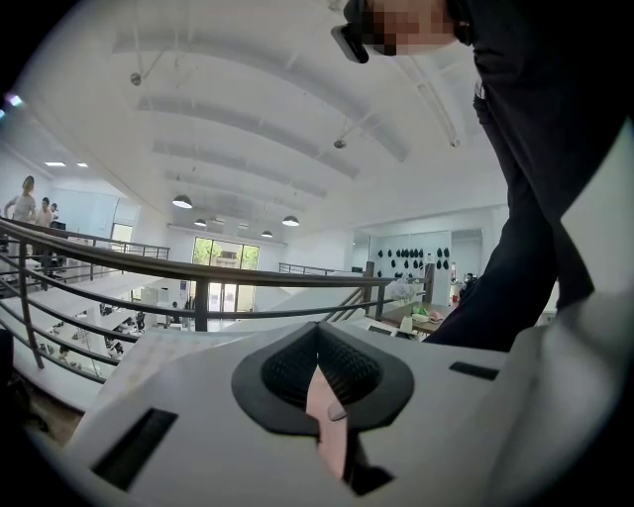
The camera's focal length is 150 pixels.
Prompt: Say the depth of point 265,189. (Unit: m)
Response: Roughly 4.93 m.

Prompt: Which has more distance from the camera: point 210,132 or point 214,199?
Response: Point 214,199.

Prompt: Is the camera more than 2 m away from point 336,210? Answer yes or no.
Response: Yes.

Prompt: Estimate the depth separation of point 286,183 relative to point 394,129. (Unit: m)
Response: Roughly 2.19 m.

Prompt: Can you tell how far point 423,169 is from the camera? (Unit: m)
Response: Roughly 2.49 m.

